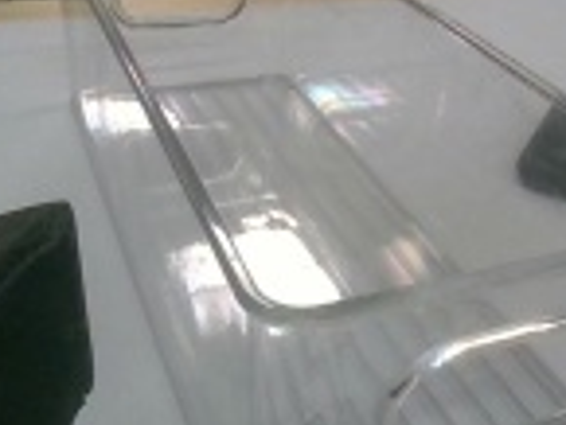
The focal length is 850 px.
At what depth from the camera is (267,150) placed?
1.081ft

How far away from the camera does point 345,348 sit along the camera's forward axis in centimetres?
13.9

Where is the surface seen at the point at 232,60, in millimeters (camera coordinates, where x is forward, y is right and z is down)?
(379, -21, -67)

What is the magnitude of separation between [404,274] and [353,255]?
0.061ft

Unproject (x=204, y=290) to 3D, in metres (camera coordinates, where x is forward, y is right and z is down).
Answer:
(0.165, -0.014, 0.015)

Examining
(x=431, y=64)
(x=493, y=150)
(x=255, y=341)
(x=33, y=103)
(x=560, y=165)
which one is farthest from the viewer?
(x=33, y=103)

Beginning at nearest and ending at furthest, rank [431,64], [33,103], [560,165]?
1. [560,165]
2. [431,64]
3. [33,103]

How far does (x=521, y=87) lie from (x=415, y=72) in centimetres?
5.8

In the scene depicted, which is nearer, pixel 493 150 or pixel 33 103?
pixel 493 150

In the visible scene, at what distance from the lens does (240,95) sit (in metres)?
0.369

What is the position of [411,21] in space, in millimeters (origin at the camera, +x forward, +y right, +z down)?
(262, 41, -60)

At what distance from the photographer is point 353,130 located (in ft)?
1.083

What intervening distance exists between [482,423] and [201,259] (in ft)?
0.248

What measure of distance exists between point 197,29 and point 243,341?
253 mm

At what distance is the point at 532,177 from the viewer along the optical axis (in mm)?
218

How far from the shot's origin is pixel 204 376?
0.180 m

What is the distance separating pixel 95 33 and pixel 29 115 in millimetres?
117

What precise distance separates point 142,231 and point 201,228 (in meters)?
0.105

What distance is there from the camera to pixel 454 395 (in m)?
0.185

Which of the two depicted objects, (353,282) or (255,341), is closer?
(255,341)

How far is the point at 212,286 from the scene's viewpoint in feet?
0.512

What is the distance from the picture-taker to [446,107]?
0.834 feet
